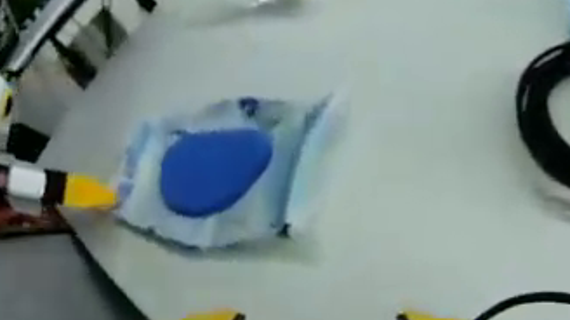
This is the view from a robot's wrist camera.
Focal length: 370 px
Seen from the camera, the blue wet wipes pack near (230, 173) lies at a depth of 25.8 cm.
